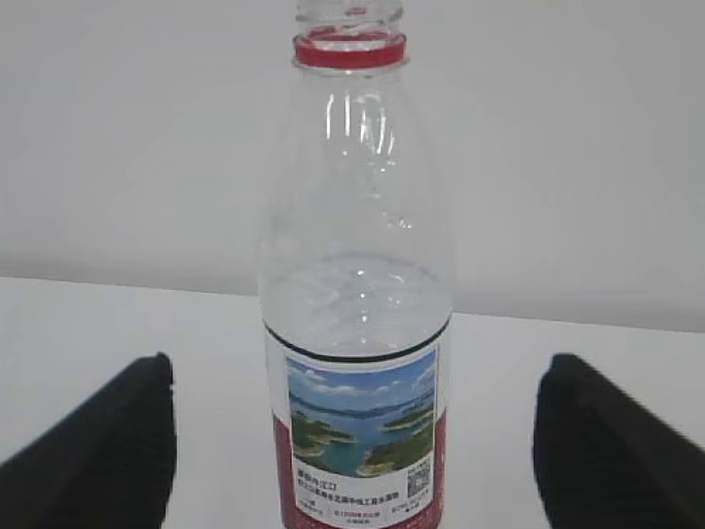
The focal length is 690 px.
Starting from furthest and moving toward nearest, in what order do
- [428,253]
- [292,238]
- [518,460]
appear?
[428,253]
[518,460]
[292,238]

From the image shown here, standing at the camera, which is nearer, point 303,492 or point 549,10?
point 303,492

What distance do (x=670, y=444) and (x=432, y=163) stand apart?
350mm

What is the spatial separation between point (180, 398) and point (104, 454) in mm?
307

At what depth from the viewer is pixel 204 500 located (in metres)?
0.322

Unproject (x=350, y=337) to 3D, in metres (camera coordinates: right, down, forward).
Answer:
(-0.001, 0.021, 0.204)

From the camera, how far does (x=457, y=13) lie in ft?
1.248

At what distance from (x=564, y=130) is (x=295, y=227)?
256mm

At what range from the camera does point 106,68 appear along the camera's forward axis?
432 millimetres

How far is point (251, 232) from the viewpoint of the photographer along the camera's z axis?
0.476 m

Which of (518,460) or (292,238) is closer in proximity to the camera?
(292,238)

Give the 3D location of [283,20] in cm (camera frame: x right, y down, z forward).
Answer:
(-4.0, -14.2, 39.9)

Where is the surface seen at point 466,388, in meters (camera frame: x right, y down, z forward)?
(0.063, 0.068, 0.387)

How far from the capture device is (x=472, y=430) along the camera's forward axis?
1.173 feet

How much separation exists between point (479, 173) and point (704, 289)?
0.161 meters

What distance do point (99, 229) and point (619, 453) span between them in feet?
1.515

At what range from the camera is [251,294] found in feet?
1.638

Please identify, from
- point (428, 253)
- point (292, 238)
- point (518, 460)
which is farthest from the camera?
point (428, 253)

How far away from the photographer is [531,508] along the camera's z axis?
313 mm

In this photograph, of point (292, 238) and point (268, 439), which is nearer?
point (292, 238)

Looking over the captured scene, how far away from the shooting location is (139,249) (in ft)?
1.633

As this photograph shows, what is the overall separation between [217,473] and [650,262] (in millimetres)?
288

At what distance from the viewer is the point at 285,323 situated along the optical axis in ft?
0.692
